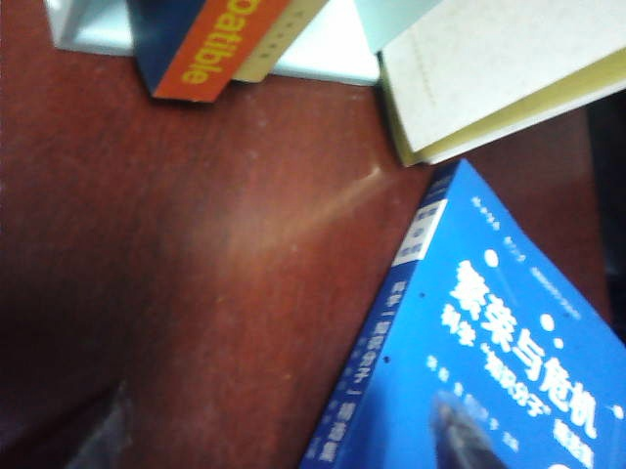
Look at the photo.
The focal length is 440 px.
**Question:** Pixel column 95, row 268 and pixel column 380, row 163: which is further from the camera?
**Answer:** Pixel column 380, row 163.

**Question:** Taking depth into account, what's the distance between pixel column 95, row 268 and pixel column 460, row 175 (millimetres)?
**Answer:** 144 millimetres.

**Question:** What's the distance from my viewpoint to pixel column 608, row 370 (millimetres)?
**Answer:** 223 millimetres.

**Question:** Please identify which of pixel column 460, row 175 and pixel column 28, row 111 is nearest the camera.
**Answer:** Pixel column 28, row 111.

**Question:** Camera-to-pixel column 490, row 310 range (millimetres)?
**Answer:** 175 millimetres.

